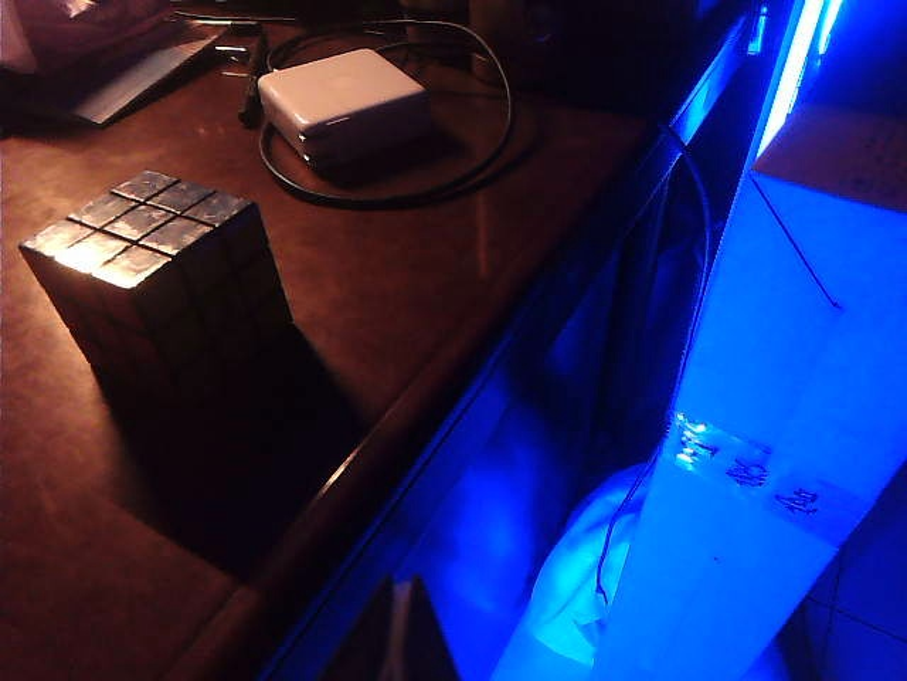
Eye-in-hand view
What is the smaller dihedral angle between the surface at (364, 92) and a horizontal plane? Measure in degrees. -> 2°
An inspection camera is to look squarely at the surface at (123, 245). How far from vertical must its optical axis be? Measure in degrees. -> 0°
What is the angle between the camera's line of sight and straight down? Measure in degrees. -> 46°
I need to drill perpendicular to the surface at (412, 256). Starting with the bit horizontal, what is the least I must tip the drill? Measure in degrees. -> 90°
